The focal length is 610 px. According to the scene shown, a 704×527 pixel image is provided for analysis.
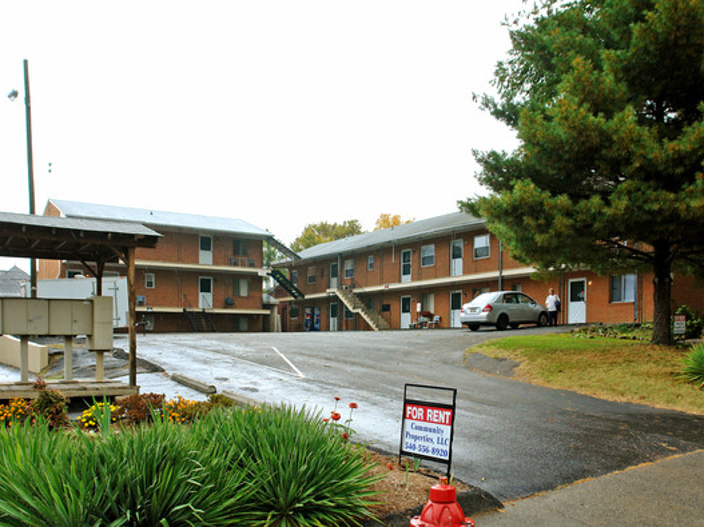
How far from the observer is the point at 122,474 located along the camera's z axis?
3935mm

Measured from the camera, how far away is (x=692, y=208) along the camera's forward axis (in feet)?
39.3

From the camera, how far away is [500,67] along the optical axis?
1830 cm

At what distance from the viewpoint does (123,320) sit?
28559 mm

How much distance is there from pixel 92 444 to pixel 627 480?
5.41m

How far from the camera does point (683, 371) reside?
12.6 metres

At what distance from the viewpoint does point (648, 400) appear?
1156 centimetres

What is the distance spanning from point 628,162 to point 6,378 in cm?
1541

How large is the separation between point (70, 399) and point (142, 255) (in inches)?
1255

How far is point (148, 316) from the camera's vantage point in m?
42.0

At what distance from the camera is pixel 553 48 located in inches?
578

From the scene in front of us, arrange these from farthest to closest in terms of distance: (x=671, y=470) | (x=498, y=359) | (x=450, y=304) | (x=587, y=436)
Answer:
(x=450, y=304)
(x=498, y=359)
(x=587, y=436)
(x=671, y=470)

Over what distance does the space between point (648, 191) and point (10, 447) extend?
12.2 metres

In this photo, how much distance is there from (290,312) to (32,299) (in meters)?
44.9

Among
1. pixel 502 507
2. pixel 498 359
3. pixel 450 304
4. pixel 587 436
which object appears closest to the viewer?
pixel 502 507

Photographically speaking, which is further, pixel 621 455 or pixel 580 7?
pixel 580 7

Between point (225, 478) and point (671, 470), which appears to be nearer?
point (225, 478)

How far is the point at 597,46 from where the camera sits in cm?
1533

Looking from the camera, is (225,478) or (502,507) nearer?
(225,478)

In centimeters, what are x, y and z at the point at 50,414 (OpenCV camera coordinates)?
(-347, 173, 695)

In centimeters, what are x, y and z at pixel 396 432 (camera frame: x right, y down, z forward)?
(60, 231, 830)

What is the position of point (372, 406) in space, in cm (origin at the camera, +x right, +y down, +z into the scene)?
(33, 239, 1018)

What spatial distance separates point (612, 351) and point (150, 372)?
11.0 m
